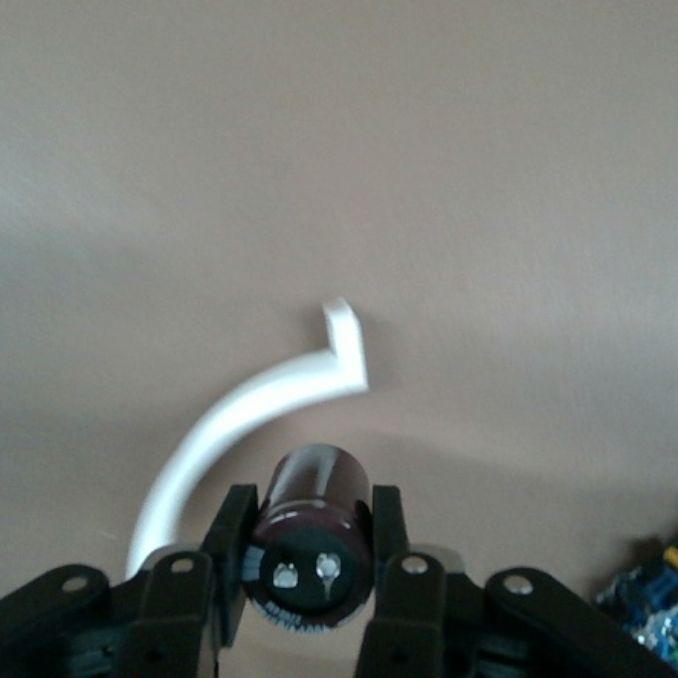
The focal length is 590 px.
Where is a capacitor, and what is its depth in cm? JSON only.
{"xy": [309, 552], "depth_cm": 12.8}
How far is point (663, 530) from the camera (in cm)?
23.3
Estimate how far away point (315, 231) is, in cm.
21.7
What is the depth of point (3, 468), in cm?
21.3
